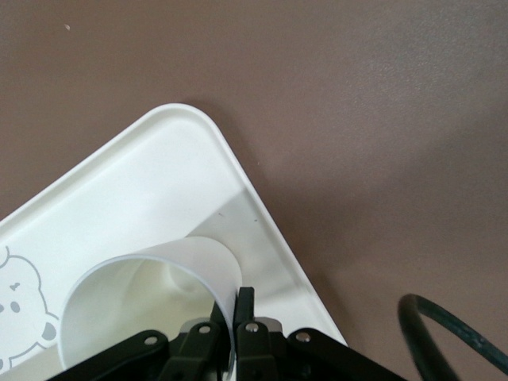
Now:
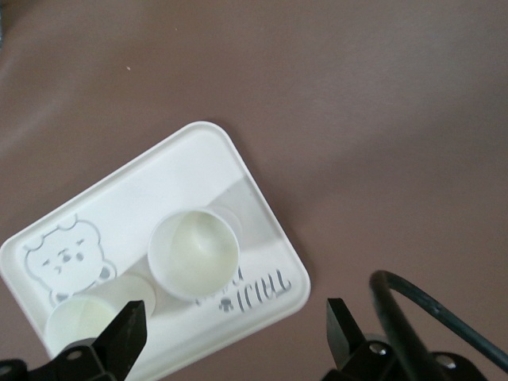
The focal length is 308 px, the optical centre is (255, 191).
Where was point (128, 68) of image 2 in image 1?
[68, 27]
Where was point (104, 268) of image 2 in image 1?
[48, 325]
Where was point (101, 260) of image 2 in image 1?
[44, 313]
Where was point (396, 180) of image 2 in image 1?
[505, 194]
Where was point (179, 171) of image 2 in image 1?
[146, 182]
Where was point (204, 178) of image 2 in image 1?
[183, 194]
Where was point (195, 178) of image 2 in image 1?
[170, 194]
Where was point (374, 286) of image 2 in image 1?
on the gripper
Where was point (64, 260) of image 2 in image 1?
out of view
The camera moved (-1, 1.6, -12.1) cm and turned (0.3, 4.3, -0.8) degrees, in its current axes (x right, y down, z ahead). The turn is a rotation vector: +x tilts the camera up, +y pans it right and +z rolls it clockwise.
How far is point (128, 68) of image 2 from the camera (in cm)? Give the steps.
In image 1: (68, 27)
Lens distortion: small
With the camera's turn undone = (68, 27) rotated by (-0.3, -4.3, 0.8) degrees = (38, 18)
Shift in x = 38 − 128 = -90 px
Pixels from centre = 38 − 255 = -217 px
Depth = (focal length × move right − pixels from centre × move ahead) ÷ shift = (308 × (-1) − (-217) × (-12.1)) ÷ (-90) = (-308 − 2625.7) ÷ (-90) = -2933.7 ÷ (-90) = 32.6 cm
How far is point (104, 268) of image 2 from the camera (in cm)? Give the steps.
In image 1: (48, 325)
Lens distortion: small
With the camera's turn undone = (48, 325) rotated by (-0.3, -4.3, 0.8) degrees = (10, 331)
Shift in x = 10 − 104 = -94 px
Pixels from centre = 10 − 255 = -245 px
Depth = (focal length × move right − pixels from centre × move ahead) ÷ shift = (308 × (-1) − (-245) × (-12.1)) ÷ (-94) = (-308 − 2964.5) ÷ (-94) = -3272.5 ÷ (-94) = 34.8 cm
